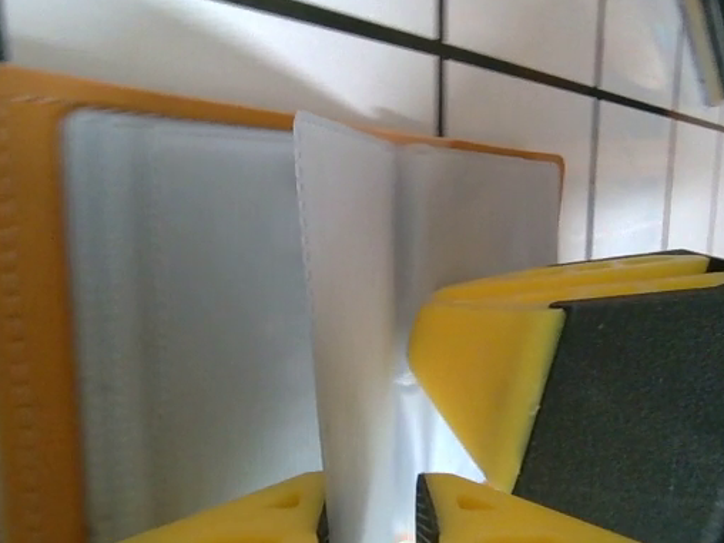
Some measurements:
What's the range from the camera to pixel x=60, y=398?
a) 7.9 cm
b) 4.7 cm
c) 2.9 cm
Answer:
a) 7.9 cm
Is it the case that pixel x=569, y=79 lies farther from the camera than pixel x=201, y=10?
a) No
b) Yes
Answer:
b) Yes
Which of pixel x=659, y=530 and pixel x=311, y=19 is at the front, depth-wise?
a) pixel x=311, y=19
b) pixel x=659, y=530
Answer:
b) pixel x=659, y=530
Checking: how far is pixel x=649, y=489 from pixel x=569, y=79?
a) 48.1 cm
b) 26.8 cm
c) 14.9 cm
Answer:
c) 14.9 cm
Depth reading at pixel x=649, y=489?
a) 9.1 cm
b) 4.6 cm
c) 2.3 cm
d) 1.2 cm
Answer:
a) 9.1 cm
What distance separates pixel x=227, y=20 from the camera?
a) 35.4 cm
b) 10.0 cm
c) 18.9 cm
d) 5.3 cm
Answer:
b) 10.0 cm
